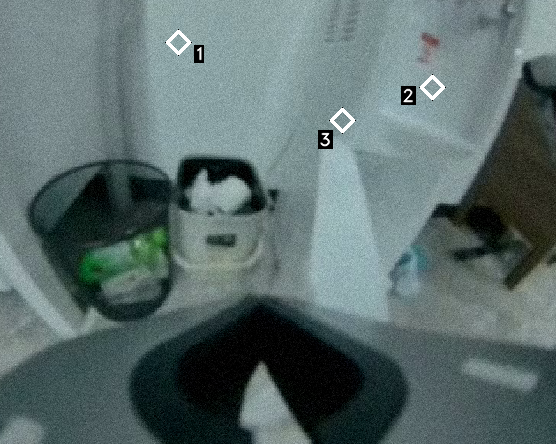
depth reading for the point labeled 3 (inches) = 12.0
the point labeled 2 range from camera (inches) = 11.0
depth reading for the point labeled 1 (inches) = 15.4
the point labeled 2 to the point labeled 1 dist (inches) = 20.4
